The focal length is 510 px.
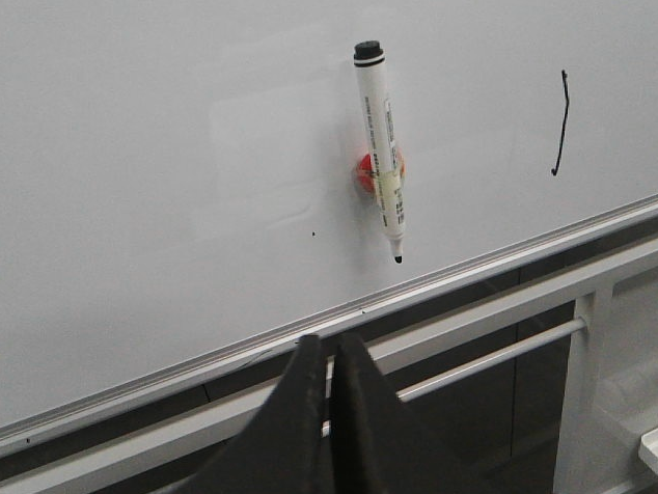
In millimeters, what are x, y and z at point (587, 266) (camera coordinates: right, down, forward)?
(209, 15, 417)

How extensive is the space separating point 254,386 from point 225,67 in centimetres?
20.7

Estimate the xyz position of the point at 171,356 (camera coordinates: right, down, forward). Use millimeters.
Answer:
(-96, 67, 318)

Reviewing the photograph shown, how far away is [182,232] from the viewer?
0.28m

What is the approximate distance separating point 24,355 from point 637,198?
43.1 cm

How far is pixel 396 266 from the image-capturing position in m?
0.34

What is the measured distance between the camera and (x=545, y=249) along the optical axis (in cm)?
37.7

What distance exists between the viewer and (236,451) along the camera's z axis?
0.07 meters

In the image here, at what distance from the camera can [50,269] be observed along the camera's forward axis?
27.3 cm

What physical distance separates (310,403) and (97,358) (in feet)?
0.86

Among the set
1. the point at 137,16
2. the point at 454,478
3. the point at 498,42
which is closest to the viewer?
the point at 454,478

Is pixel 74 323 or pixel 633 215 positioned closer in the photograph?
pixel 74 323

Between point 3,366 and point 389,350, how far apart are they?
23.7 cm

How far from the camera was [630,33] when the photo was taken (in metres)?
0.32

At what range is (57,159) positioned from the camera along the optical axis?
250 mm

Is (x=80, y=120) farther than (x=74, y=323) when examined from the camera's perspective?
No

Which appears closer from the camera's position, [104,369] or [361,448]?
[361,448]

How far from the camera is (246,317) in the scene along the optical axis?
32.3 centimetres

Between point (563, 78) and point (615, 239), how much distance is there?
16.5 cm

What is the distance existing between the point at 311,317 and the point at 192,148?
13.5 cm

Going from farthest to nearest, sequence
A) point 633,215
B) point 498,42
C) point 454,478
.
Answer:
point 633,215, point 498,42, point 454,478

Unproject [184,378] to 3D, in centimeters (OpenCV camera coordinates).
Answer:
(-8.9, 8.0, 31.9)

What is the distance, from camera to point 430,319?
15.12 inches
